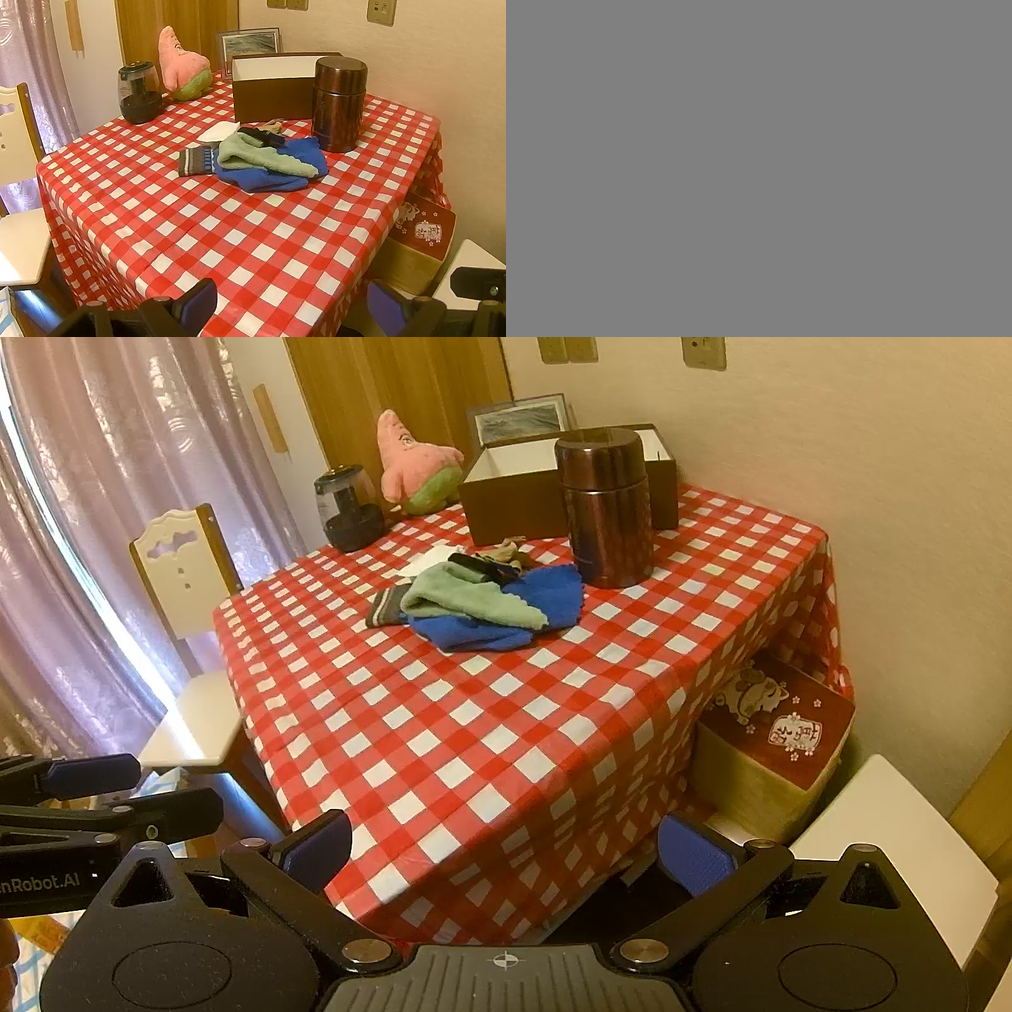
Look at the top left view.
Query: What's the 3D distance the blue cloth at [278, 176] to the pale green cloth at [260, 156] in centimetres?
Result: 5.1
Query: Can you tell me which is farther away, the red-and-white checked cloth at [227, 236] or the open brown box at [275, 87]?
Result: open brown box
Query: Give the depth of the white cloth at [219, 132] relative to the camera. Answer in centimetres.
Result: 62.6
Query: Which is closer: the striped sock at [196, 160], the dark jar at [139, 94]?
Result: striped sock
